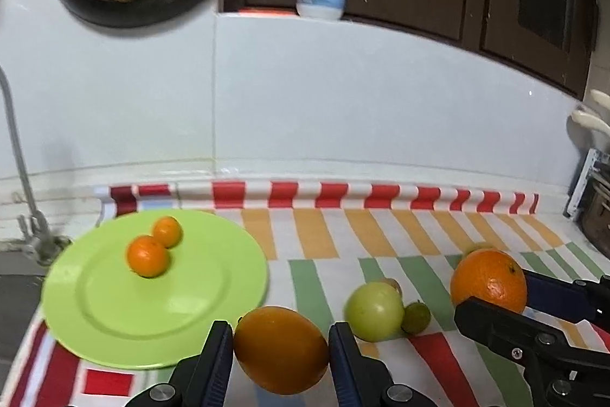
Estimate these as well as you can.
Filling the blank in 'the smooth orange fruit at x=279, y=348 is to the ___ of the tap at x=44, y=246', which word makes it true, right or left?
(a) right
(b) left

(a) right

Does `assert z(the tap) <= z(the smooth orange fruit at x=279, y=348)` pass, with z the distance along the camera's optical axis?
(a) no
(b) yes

(a) no

Camera's view: is leftward or rightward the way to push the tap so it ends up touching the smooth orange fruit at x=279, y=348?
(a) leftward
(b) rightward

(b) rightward

When painting this scene from back to front, would the tap be painted after the smooth orange fruit at x=279, y=348?
(a) no
(b) yes

(a) no

